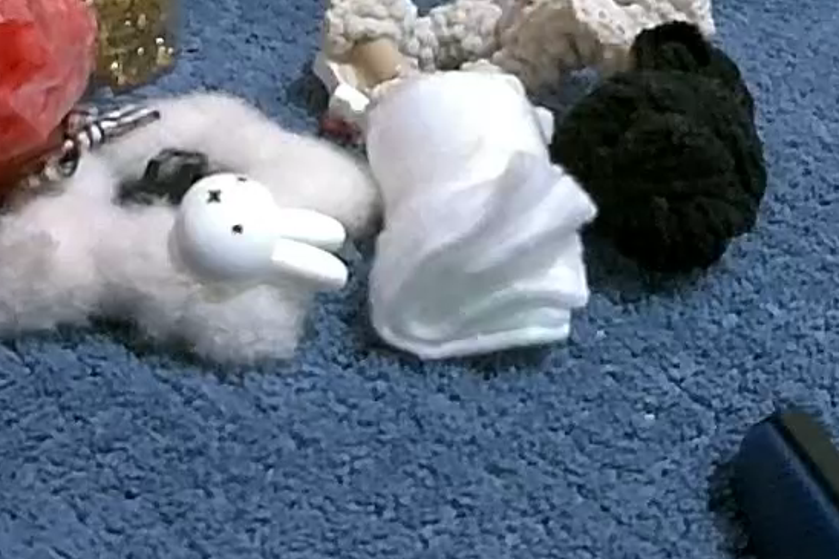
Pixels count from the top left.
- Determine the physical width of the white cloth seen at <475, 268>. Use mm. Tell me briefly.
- Probably around 28 mm.
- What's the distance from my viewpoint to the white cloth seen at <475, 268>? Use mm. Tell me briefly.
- Roughly 117 mm from the viewpoint.
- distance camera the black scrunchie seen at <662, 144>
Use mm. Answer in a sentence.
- I'd say 130 mm.
